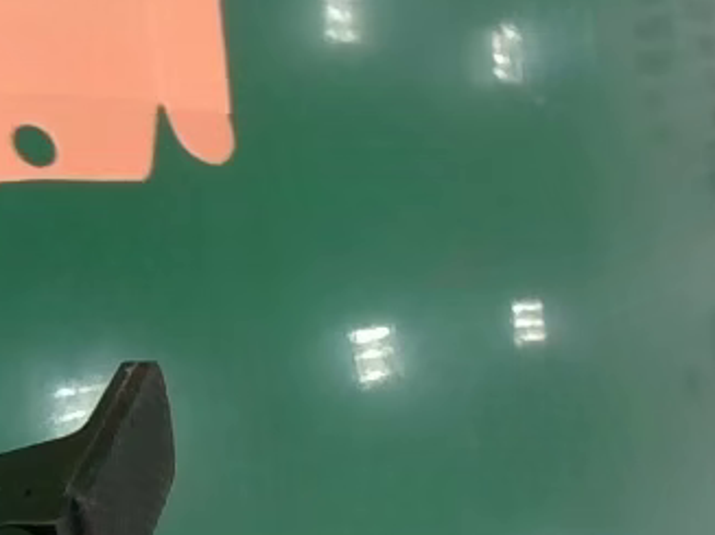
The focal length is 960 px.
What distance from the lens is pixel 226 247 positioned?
2.004 feet

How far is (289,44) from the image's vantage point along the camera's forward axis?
0.67 meters

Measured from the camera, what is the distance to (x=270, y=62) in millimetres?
656

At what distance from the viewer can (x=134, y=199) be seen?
1.815 feet

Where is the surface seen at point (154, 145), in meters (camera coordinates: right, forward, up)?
(-0.115, 0.559, 0.069)

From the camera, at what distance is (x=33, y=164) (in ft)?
1.63

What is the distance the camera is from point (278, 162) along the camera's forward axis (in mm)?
654

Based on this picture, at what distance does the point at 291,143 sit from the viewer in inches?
26.25

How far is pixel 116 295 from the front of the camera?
0.54 meters

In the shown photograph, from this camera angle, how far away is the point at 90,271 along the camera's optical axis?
20.78 inches

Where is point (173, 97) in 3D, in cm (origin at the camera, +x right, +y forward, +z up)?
(-10.6, 57.1, 9.8)
